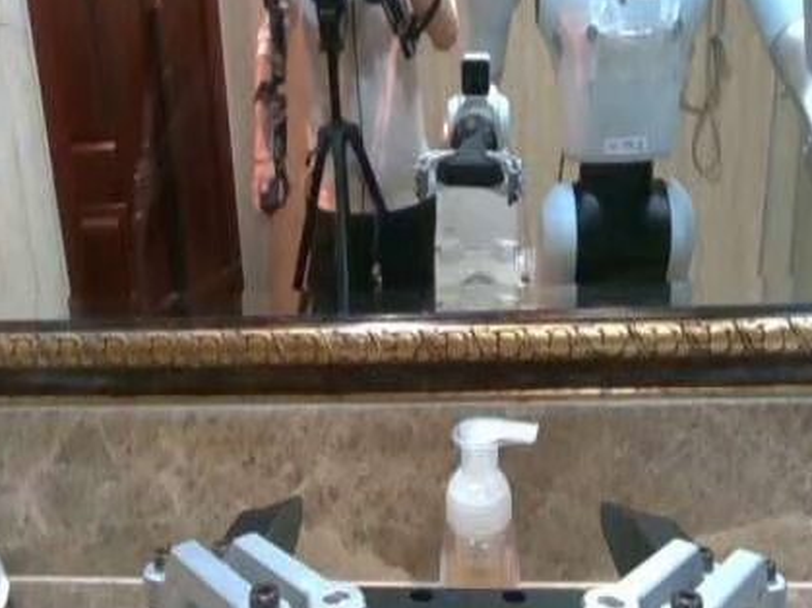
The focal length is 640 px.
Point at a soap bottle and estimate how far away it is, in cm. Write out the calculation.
Location: (479, 539)
Opposite edges: (446, 499), (511, 507)
Size in pixels = sqrt((511 - 446)^2 + (507 - 499)^2) = 65 px
Actual size ≈ 4.1 cm
Distance from the camera = focal length * actual size / size in pixels = 640 * 4.1 / 65 = 40.4 cm
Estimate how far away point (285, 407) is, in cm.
50.9
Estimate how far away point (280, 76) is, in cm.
150.2
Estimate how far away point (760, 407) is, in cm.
47.5
